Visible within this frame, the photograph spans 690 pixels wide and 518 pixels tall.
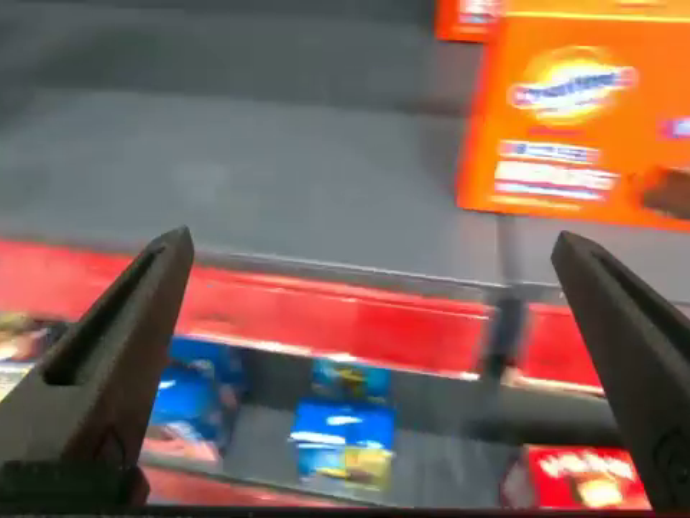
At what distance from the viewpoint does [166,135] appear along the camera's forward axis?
0.286m

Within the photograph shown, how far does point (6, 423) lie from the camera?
6.5 centimetres

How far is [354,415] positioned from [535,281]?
0.283 metres

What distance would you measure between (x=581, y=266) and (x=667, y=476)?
4.5 cm

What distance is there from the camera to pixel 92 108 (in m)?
0.310

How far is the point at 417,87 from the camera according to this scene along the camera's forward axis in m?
0.312

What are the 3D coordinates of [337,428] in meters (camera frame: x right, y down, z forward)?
(-0.008, 0.155, 0.432)

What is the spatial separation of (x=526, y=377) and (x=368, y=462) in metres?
0.279

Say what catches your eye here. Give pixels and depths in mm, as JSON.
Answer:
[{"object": "orange box", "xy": [633, 123], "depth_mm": 185}]

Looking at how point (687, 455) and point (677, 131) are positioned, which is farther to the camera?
point (677, 131)

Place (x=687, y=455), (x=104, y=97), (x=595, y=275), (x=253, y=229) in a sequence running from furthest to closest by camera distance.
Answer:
(x=104, y=97) → (x=253, y=229) → (x=595, y=275) → (x=687, y=455)

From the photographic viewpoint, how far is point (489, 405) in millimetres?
572

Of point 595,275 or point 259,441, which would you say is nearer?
point 595,275

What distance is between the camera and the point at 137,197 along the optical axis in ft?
0.816

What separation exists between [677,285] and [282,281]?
0.553ft

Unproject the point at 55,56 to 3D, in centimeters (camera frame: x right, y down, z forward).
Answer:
(-22.4, -15.6, 36.1)

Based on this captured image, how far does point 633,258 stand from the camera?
0.208 meters

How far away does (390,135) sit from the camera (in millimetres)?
277
